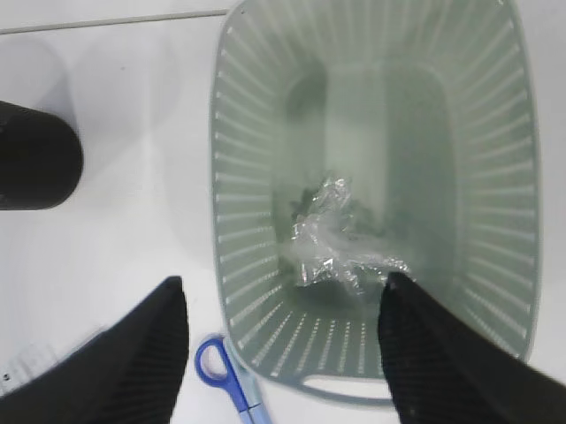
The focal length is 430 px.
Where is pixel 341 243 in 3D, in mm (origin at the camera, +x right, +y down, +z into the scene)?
(38, 32, 287)

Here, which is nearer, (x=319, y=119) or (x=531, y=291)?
(x=531, y=291)

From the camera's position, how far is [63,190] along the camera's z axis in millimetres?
338

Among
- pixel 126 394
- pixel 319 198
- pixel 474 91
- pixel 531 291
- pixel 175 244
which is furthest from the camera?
pixel 175 244

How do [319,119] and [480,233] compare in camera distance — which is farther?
[319,119]

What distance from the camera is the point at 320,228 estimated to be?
11.28 inches

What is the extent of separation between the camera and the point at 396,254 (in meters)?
0.29

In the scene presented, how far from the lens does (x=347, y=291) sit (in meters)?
0.29

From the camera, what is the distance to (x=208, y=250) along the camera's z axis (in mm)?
327

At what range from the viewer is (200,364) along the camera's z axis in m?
0.32

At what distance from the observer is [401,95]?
0.967ft

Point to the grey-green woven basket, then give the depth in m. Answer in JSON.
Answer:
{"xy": [240, 177], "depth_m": 0.266}

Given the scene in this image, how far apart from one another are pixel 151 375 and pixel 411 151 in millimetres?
242

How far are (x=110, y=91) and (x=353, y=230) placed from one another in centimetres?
21.8

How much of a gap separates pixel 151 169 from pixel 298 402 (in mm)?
204

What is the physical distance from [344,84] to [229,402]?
0.806 ft

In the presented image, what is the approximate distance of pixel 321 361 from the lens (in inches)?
9.51

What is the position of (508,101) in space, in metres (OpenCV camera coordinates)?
(0.116, -0.049, 0.226)
